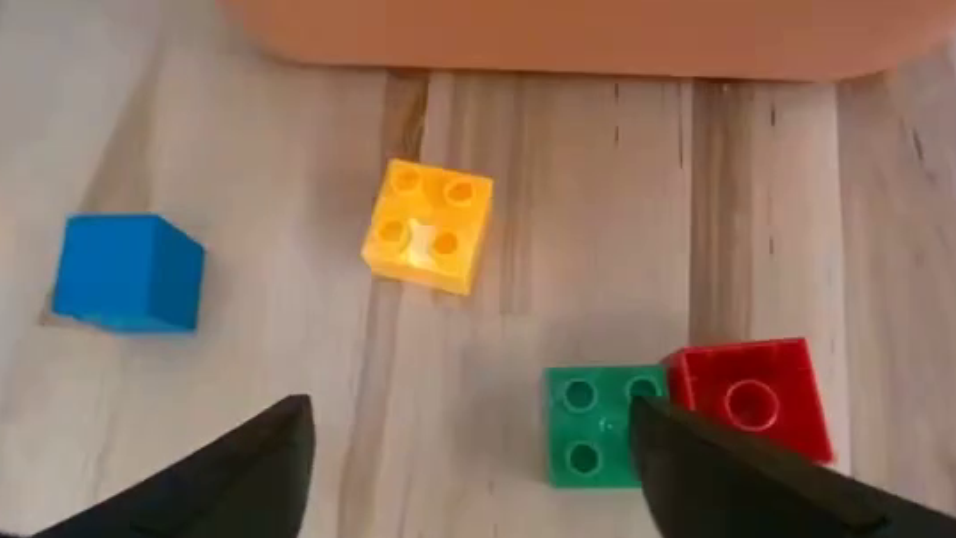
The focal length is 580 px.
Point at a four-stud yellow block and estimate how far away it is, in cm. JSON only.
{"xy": [432, 208], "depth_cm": 16.8}
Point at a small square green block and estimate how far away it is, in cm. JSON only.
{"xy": [589, 391], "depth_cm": 15.4}
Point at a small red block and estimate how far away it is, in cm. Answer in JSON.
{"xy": [743, 382], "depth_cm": 14.6}
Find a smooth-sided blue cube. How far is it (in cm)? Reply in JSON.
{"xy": [132, 263], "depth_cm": 16.4}
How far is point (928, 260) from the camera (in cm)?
16.9
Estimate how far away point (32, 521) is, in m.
0.180
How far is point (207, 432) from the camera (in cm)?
18.1
